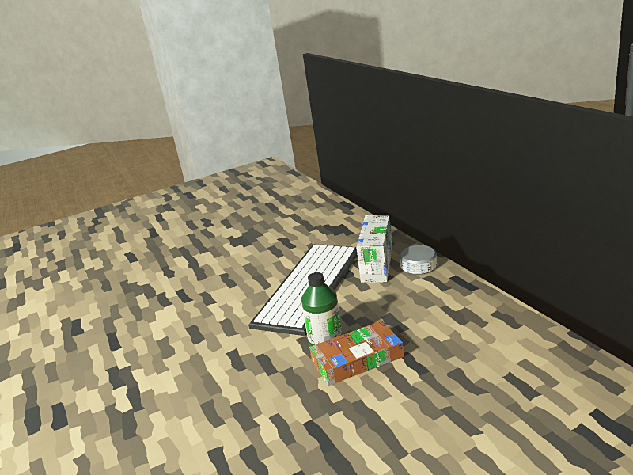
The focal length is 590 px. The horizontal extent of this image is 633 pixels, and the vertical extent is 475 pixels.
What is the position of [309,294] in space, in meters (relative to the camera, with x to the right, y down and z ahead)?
(-0.013, 0.108, 1.111)

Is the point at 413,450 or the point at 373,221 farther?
the point at 373,221

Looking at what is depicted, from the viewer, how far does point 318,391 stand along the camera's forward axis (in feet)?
3.446

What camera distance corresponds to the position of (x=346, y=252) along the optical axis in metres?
1.462

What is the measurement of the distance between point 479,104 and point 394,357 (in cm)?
67.3

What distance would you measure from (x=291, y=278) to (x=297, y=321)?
18.2 centimetres

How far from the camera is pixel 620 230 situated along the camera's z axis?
1162 mm

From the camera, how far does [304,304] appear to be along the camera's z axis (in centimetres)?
111.6

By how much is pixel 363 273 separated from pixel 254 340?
29.8 cm

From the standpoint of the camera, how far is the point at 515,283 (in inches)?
59.30

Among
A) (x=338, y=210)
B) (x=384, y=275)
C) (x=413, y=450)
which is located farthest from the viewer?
(x=338, y=210)

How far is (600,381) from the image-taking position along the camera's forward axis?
977mm

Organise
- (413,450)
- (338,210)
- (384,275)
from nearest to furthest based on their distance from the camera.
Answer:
1. (413,450)
2. (384,275)
3. (338,210)

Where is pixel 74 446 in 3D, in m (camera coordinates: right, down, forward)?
(-0.414, 0.358, 1.012)

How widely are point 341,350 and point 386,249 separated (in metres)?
0.342

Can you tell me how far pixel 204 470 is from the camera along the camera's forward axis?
0.925 meters

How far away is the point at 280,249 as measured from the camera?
61.44 inches

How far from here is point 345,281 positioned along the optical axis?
4.500 feet

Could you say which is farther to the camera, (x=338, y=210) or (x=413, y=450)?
(x=338, y=210)

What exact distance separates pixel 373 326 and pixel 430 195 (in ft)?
2.276

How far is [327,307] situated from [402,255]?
33.1 centimetres

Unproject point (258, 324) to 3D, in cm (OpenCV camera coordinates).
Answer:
(-12.2, 18.2, 124.0)
